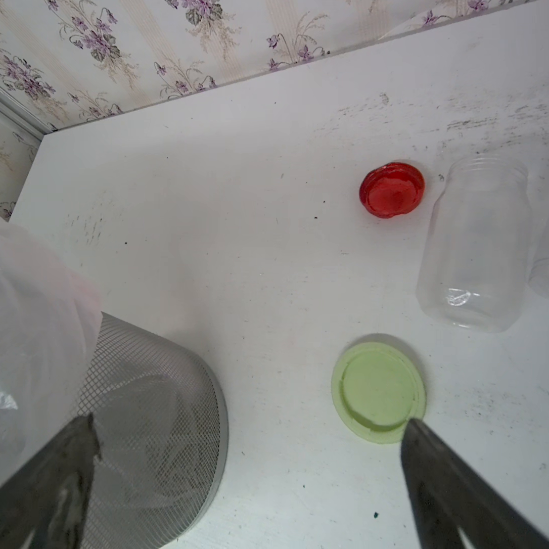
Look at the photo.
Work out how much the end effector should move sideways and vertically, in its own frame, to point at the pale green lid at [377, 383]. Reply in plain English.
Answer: To line the gripper up with the pale green lid at [377, 383] in its own frame, it should move 12.0 cm to the right and 15.8 cm down.
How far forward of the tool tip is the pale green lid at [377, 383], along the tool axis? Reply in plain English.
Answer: The approach-axis offset between the TCP and the pale green lid at [377, 383] is 16.4 cm.
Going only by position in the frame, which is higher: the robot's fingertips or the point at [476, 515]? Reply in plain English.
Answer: In the frame, the robot's fingertips appear higher than the point at [476, 515].
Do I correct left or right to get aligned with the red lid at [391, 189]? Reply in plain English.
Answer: The red lid at [391, 189] is positioned to the gripper's right.
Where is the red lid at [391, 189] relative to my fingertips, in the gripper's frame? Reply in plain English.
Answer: The TCP reaches the red lid at [391, 189] after a tool-frame translation of 15.9 cm to the right, 3.1 cm down and 30.2 cm forward.
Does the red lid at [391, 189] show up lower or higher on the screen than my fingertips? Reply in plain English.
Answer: In the frame, the red lid at [391, 189] appears higher than the fingertips.
